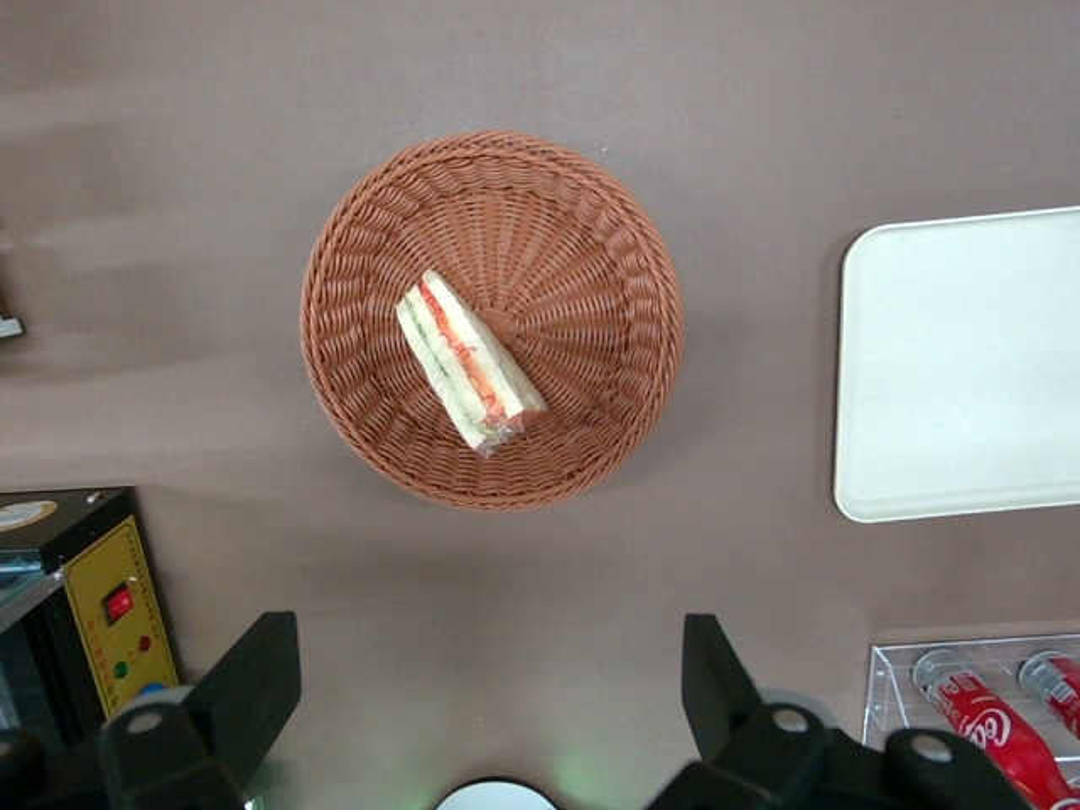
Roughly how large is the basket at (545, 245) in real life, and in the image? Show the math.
Actual span ≈ 28.9 cm
Opposite edges: (356, 186), (626, 456)
Apparent span = √((626 - 356)² + (456 - 186)²) = 382 px
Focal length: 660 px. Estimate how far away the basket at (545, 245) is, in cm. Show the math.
Depth = focal length × actual span / apparent span = 660 × 28.9 / 382 = 49.9 cm
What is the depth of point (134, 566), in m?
0.588
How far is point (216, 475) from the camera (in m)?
0.597
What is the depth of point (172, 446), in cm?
58.8
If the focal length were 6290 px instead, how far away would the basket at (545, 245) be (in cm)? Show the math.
Depth = focal length × actual span / apparent span = 6290 × 28.9 / 382 = 475.9 cm
